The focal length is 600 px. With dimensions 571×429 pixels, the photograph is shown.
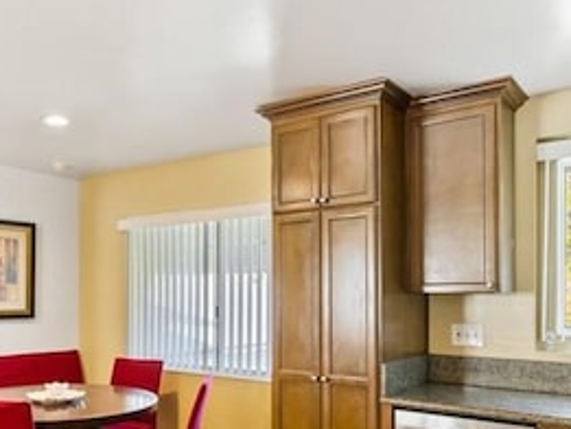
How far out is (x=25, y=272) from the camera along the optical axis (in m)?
4.75

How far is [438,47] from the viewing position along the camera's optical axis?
107 inches

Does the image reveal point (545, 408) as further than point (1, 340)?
No

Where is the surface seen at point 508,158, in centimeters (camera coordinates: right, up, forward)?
(110, 25, 320)

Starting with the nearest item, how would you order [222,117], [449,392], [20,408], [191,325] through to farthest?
1. [20,408]
2. [449,392]
3. [222,117]
4. [191,325]

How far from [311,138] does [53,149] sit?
6.68 feet

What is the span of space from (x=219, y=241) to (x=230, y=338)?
0.70 metres

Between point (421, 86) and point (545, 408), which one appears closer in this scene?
point (545, 408)

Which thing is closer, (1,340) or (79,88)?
(79,88)

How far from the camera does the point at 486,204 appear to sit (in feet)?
9.99

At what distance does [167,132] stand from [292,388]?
5.91ft

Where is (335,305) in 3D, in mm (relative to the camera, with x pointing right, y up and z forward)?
(245, -475, 3073)

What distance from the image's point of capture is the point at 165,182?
467 cm

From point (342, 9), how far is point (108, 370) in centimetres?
370

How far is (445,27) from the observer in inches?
99.9

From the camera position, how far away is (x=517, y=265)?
318 cm

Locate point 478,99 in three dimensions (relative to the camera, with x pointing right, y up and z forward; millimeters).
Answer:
(913, 529, 3134)

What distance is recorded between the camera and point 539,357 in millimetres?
3070

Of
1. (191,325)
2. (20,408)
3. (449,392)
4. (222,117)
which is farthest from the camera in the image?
(191,325)

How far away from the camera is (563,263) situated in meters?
3.15

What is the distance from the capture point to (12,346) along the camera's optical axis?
15.0 ft

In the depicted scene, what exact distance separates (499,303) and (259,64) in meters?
1.71

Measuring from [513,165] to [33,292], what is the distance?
3674 millimetres
